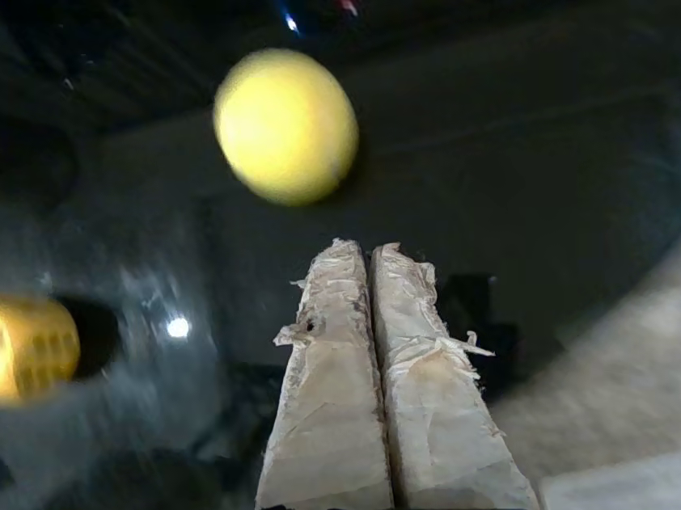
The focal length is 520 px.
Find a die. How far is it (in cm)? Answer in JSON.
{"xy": [13, 345], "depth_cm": 28.1}
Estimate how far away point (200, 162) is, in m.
0.313
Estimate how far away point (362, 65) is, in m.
0.287
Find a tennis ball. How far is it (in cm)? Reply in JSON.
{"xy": [285, 125], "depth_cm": 23.1}
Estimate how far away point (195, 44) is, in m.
0.316
